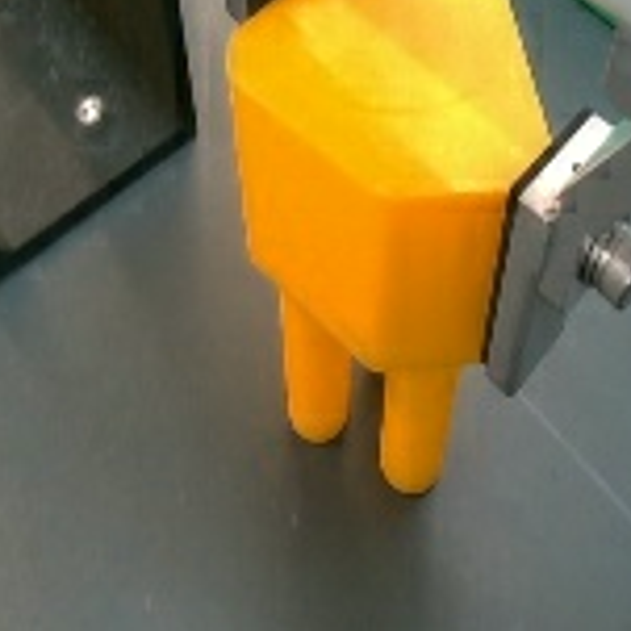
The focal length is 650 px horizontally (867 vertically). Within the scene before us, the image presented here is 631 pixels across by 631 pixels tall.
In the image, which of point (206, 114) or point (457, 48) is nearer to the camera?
point (457, 48)

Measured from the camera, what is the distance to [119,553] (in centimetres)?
18.9

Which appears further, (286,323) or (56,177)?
(56,177)

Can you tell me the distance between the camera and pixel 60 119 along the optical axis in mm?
257

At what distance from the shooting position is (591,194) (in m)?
0.101

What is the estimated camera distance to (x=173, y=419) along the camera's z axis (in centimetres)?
20.8

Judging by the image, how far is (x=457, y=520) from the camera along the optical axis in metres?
0.192

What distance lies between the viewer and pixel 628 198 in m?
0.100

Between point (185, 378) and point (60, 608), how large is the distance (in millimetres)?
62

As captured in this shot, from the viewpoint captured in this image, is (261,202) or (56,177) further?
(56,177)

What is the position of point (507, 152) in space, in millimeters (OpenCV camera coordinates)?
(36, -23, 119)

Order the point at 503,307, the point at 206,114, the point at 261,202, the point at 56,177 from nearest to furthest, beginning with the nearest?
the point at 503,307 → the point at 261,202 → the point at 56,177 → the point at 206,114

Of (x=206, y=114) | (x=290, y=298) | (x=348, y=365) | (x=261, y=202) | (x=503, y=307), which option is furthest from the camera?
(x=206, y=114)

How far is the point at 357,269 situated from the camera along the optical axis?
5.11 inches

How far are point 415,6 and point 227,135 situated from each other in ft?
0.440

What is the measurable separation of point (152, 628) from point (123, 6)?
168 mm

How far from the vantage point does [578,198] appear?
0.102 m

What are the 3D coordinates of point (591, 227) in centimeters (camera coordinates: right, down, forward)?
(4.5, -1.1, 10.4)

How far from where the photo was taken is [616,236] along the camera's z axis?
10.6 cm

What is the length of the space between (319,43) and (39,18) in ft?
0.639

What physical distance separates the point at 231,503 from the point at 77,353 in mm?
66

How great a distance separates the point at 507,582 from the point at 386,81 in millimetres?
115

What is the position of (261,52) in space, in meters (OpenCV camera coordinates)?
(-0.011, -0.040, 0.135)
